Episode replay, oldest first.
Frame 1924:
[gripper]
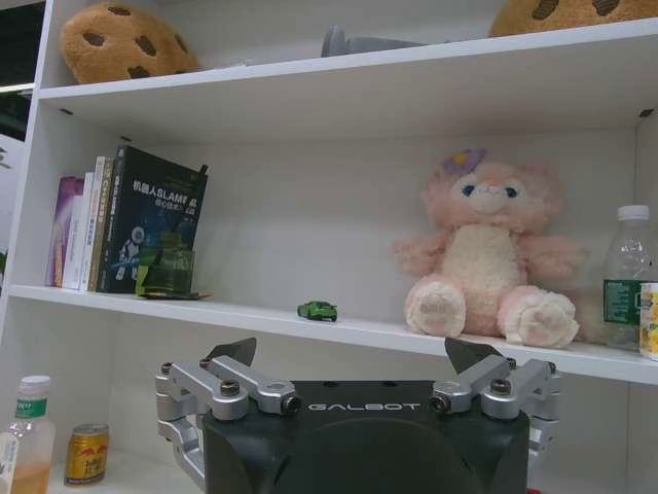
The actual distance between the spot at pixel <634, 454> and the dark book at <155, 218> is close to thirty-three inches.
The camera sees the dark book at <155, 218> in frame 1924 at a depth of twenty-nine inches.
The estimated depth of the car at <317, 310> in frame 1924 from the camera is twenty-one inches.
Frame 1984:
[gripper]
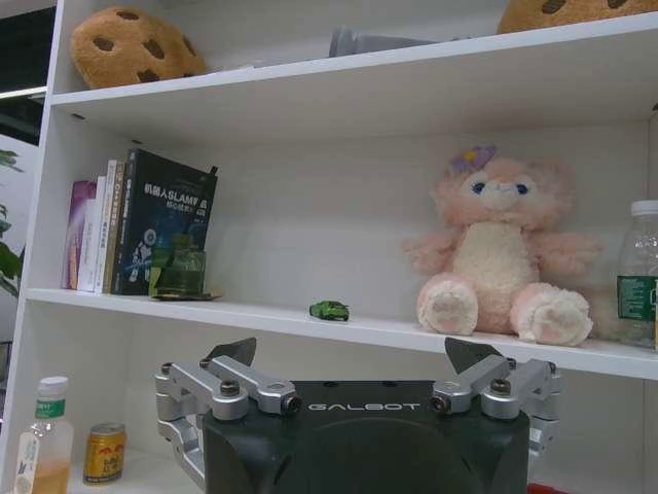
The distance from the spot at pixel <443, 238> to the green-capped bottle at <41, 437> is twenty-seven inches.
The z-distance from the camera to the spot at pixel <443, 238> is twenty-two inches.
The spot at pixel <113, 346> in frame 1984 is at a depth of thirty-three inches.
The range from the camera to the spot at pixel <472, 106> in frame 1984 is twenty-three inches.
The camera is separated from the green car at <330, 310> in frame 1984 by twenty-one inches.
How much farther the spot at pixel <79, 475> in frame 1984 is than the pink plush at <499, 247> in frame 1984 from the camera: nine inches.
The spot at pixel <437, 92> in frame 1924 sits twenty-one inches from the camera.
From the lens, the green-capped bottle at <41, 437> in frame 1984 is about twenty-four inches away.
